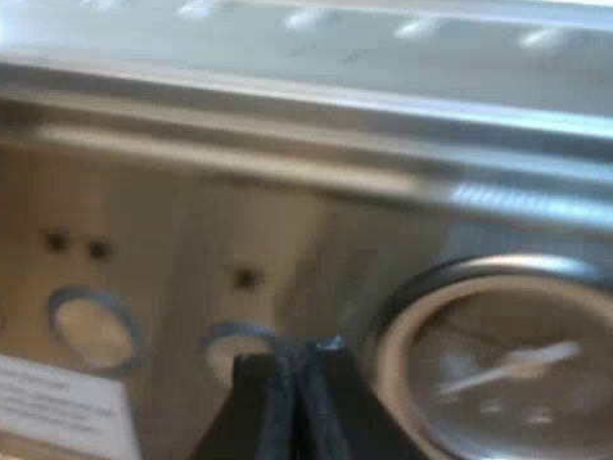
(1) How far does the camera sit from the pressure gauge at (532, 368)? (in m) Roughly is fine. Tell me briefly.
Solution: The depth of the pressure gauge at (532, 368) is 0.12 m.
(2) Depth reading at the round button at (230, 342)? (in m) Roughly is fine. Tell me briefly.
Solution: The camera is separated from the round button at (230, 342) by 0.13 m.
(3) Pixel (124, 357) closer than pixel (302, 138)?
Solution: No.
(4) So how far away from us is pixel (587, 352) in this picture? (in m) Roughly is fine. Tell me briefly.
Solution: Measured from the camera, pixel (587, 352) is 0.11 m away.
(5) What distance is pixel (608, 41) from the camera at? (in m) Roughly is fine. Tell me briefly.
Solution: The range from the camera to pixel (608, 41) is 0.11 m.
